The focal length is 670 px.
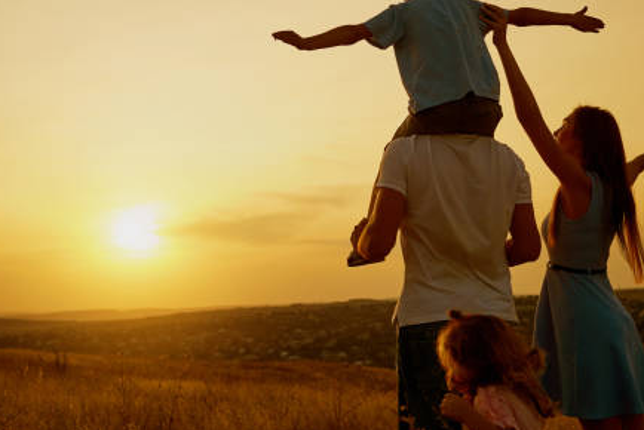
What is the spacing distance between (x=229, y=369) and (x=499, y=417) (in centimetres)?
1511

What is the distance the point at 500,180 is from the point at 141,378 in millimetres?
10269

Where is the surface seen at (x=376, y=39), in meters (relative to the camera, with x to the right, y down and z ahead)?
(0.22, -0.73, 2.74)

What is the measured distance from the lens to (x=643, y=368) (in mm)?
3253

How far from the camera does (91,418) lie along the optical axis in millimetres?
6390

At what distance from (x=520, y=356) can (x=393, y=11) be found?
149 centimetres

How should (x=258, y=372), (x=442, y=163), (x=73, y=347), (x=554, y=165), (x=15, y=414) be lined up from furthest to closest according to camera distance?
1. (x=73, y=347)
2. (x=258, y=372)
3. (x=15, y=414)
4. (x=554, y=165)
5. (x=442, y=163)

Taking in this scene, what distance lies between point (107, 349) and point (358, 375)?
28668mm

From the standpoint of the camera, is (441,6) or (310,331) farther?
(310,331)

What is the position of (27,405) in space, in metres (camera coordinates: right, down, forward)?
(-2.85, 1.85, 6.78)

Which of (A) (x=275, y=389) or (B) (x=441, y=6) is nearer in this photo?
(B) (x=441, y=6)

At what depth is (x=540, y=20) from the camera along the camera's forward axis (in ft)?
9.63

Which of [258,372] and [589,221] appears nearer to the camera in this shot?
[589,221]

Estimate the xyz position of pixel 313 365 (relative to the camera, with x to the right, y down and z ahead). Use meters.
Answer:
(-0.22, 4.42, 19.92)

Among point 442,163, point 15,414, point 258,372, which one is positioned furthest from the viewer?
point 258,372

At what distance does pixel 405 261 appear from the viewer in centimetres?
269

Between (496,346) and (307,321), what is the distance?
1942 inches

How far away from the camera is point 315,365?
19932 mm

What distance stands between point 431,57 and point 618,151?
1.27m

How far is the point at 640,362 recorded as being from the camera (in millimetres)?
3245

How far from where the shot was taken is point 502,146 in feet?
8.87

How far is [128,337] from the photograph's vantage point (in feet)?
156

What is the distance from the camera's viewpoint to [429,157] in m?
2.54
